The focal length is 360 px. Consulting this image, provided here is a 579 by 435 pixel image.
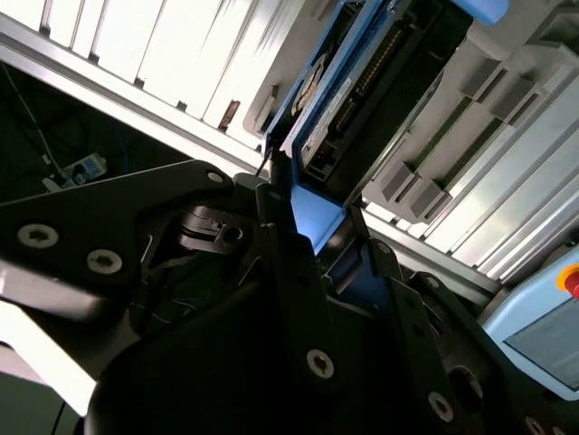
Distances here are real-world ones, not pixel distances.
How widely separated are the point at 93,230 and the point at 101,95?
29.4cm

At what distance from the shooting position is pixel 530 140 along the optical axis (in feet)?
1.101

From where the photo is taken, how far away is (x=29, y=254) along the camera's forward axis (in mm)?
60

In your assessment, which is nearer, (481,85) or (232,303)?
(232,303)

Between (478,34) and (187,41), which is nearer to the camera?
(478,34)

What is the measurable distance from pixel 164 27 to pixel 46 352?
292 millimetres

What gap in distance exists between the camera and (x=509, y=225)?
1.254 feet

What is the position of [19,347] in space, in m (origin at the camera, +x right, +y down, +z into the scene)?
(-0.049, 0.024, 0.065)

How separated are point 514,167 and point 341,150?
30.0 cm

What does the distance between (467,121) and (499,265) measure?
187 millimetres

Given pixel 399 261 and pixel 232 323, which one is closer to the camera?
pixel 232 323

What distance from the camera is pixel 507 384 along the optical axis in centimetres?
8.8

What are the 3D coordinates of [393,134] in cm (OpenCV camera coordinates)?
(3.7, -2.8, 12.5)

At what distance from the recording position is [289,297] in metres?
0.075

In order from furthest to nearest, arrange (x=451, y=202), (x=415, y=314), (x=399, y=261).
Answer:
(x=399, y=261) > (x=451, y=202) > (x=415, y=314)

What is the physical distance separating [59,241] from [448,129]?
321 mm

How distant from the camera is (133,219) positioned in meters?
0.079

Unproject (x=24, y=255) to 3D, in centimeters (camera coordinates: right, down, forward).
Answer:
(-4.5, 0.7, 6.0)

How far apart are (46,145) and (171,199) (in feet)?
4.487

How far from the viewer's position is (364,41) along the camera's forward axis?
0.419 ft

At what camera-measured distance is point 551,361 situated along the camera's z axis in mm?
443

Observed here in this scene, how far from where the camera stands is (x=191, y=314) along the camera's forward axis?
0.232 feet

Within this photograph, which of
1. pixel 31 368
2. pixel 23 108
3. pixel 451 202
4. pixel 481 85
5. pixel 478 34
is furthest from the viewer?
pixel 23 108
